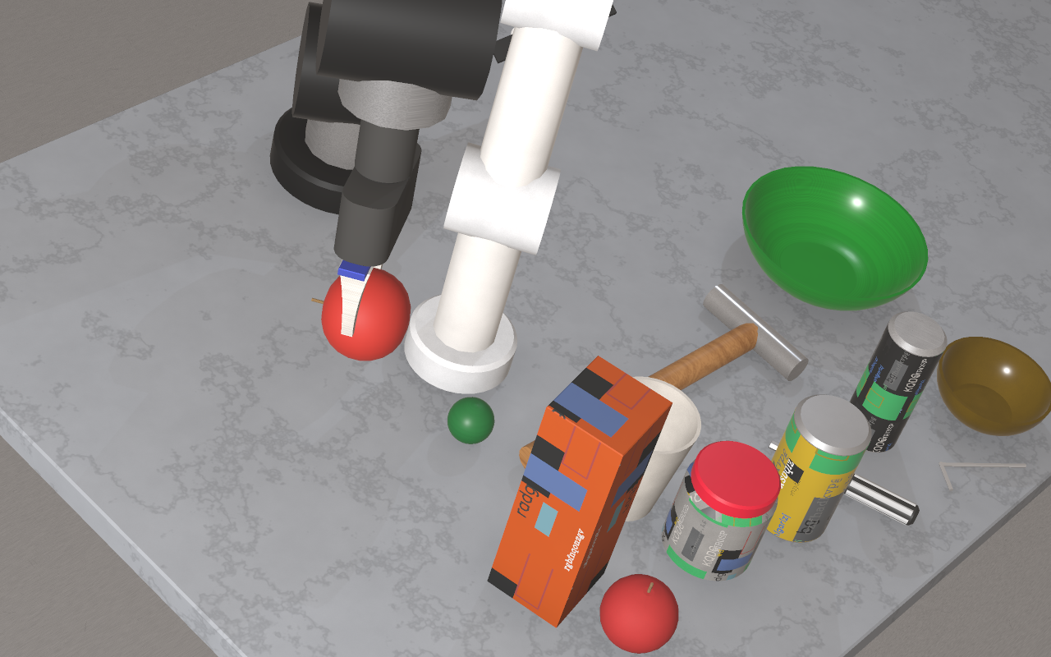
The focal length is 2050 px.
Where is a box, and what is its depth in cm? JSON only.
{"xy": [577, 489], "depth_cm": 151.2}
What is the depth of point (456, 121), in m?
2.02
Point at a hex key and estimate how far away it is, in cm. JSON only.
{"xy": [974, 465], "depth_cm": 184.2}
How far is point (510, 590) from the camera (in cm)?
161.8
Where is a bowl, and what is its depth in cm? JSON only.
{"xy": [993, 386], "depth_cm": 191.7}
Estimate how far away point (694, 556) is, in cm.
165.9
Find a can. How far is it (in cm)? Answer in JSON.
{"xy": [816, 465], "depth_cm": 165.9}
